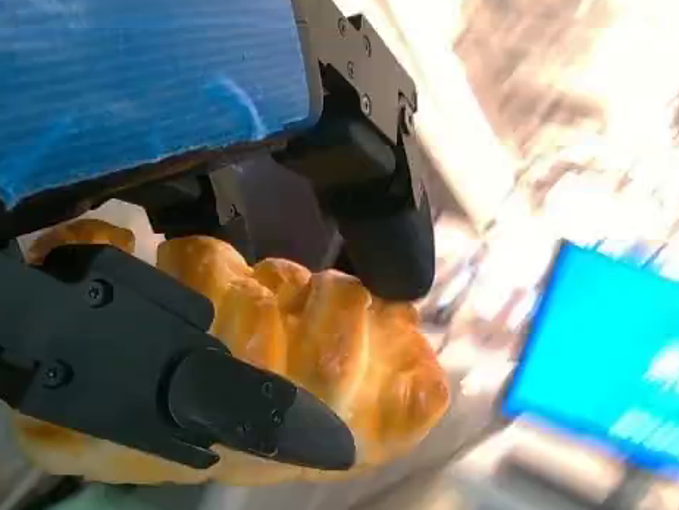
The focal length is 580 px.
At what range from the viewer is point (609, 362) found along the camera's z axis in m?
1.016

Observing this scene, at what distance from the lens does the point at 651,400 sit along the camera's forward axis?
97.3 cm

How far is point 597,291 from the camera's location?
105.1 cm

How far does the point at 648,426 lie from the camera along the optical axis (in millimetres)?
960

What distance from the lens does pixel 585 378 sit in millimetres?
1019

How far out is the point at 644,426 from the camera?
0.962 metres

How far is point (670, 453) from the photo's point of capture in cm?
94.1

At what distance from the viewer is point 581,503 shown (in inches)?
36.58
